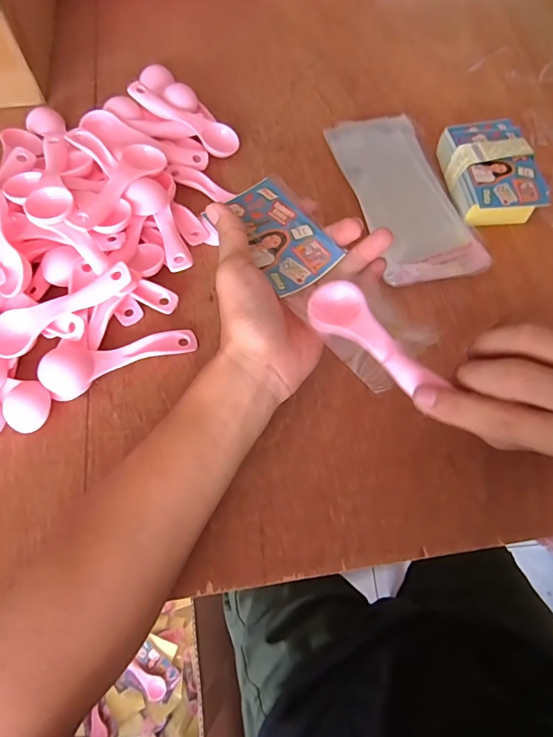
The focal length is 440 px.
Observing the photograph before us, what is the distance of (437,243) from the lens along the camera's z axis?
0.387m

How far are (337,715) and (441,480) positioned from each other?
275 millimetres

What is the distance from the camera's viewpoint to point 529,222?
0.406 metres

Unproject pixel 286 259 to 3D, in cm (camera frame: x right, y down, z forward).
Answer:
(0.7, -7.8, 31.1)

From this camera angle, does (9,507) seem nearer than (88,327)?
Yes

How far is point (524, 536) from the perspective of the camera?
0.294 m

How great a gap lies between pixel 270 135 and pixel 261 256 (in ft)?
0.721

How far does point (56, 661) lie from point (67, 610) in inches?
0.84

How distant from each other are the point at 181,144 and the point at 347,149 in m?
0.163

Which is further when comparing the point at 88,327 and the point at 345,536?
the point at 88,327

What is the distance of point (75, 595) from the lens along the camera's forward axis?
0.220 meters

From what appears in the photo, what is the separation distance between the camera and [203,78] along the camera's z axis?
495mm

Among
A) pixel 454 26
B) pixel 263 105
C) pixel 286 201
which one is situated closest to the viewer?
pixel 286 201

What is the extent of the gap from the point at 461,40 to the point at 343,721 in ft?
2.468

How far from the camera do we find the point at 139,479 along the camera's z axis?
0.829ft

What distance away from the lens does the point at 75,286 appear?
34.5cm

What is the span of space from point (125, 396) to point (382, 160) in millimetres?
329

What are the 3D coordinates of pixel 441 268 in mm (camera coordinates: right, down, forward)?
(140, -85, 369)

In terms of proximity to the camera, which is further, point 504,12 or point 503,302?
point 504,12

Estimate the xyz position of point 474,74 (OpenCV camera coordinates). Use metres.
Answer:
(0.228, -0.339, 0.503)

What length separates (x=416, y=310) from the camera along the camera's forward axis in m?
0.365

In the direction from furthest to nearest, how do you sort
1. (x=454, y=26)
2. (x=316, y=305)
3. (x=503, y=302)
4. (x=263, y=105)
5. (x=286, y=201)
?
1. (x=454, y=26)
2. (x=263, y=105)
3. (x=503, y=302)
4. (x=286, y=201)
5. (x=316, y=305)

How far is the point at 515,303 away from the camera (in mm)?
373
